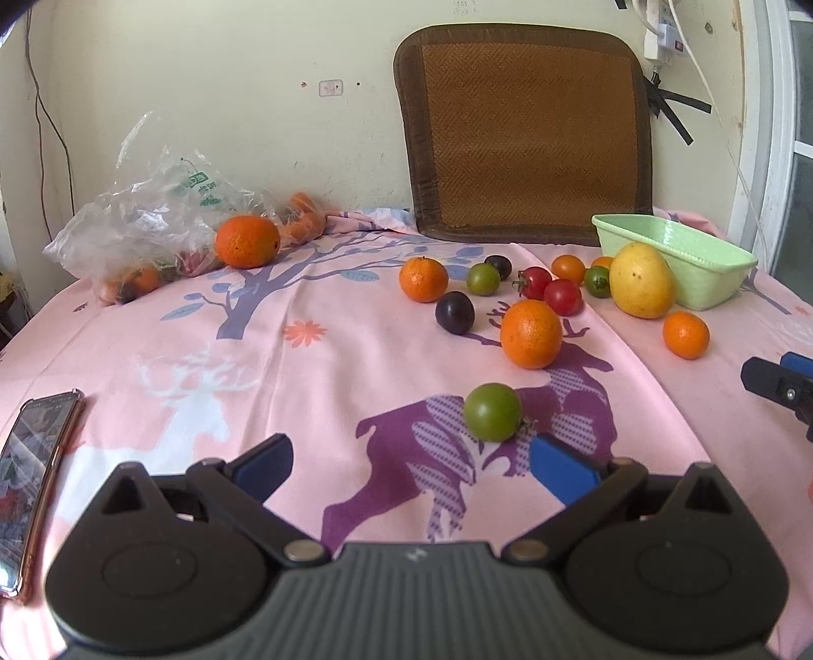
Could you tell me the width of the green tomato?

2.8 cm

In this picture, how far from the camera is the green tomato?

16.9 cm

